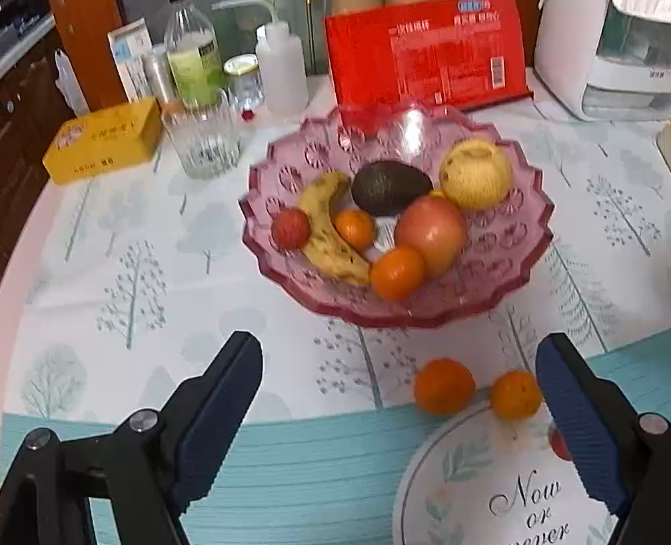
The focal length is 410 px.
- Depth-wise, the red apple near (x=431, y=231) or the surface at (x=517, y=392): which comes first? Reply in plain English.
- Looks like the surface at (x=517, y=392).
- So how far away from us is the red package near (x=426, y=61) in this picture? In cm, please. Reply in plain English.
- 42.9 centimeters or so.
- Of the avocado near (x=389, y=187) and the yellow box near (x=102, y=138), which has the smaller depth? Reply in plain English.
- The avocado sits closer.
